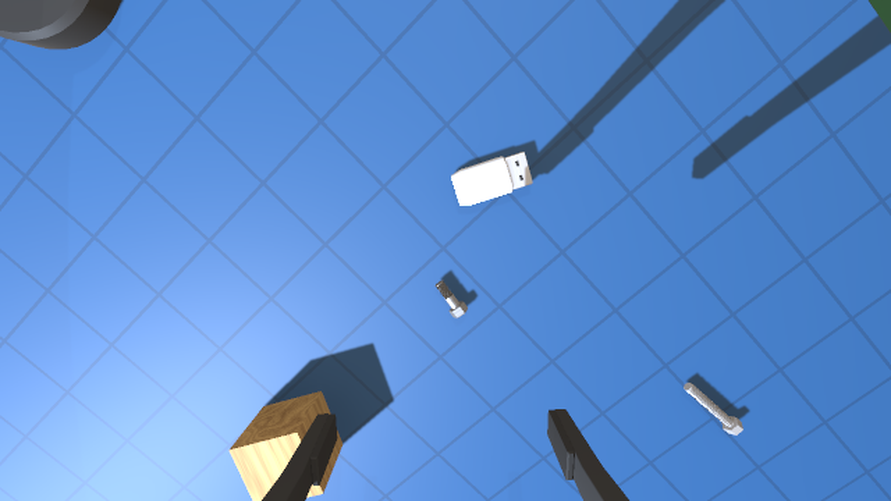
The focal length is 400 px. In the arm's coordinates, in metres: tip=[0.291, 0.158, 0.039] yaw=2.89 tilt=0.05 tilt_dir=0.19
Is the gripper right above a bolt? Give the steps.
Bolt: pixel (451, 301)
Going straight down, the gripper lands at: (448, 318)
Gap right in the image ≈ 0.003 m
Gap up in the image ≈ 0.014 m
Image right, in the arm's axes = (cos(yaw), sin(yaw)) = (cos(2.89), sin(2.89)) = (-0.969, 0.249)
Image up, in the arm's axes = (-sin(yaw), cos(yaw)) = (-0.249, -0.969)
Move = gap right × image right + gap up × image up = 0.003 × (-0.969, 0.249) + 0.014 × (-0.249, -0.969) = (-0.006, -0.013) m
Target = tip + move = (0.291, 0.158) + (-0.006, -0.013) = (0.285, 0.145) m
Distance to move = √((-0.006)² + (-0.013)²) = 0.014 m
Lined up (within 0.02 m)? 0.014 < 0.02, so yes
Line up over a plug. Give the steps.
Plug: pixel (492, 178)
Going straight down, the gripper lands at: (448, 318)
Gap right in the image ≈ 0.025 m
Gap up in the image ≈ 0.086 m
Image right, in the arm's axes = (cos(yaw), sin(yaw)) = (cos(2.89), sin(2.89)) = (-0.969, 0.249)
Image up, in the arm's axes = (-sin(yaw), cos(yaw)) = (-0.249, -0.969)
Move = gap right × image right + gap up × image up = 0.025 × (-0.969, 0.249) + 0.086 × (-0.249, -0.969) = (-0.046, -0.077) m
Target = tip + move = (0.291, 0.158) + (-0.046, -0.077) = (0.245, 0.081) m
Distance to move = √((-0.046)² + (-0.077)²) = 0.090 m
Lined up already (within 0.02 m)? 0.090 ≥ 0.02, so no
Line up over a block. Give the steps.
Block: pixel (279, 443)
Going straight down, the gripper lands at: (448, 318)
Gap right in the image ≈ -0.094 m
Gap up in the image ≈ -0.057 m
Image right, in the arm's axes = (cos(yaw), sin(yaw)) = (cos(2.89), sin(2.89)) = (-0.969, 0.249)
Image up, in the arm's axes = (-sin(yaw), cos(yaw)) = (-0.249, -0.969)
Move = gap right × image right + gap up × image up = -0.094 × (-0.969, 0.249) + (-0.057) × (-0.249, -0.969) = (0.105, 0.032) m
Target = tip + move = (0.291, 0.158) + (0.105, 0.032) = (0.396, 0.190) m
Distance to move = √(0.105² + 0.032²) = 0.110 m
Lined up already (within 0.02 m)? 0.110 ≥ 0.02, so no
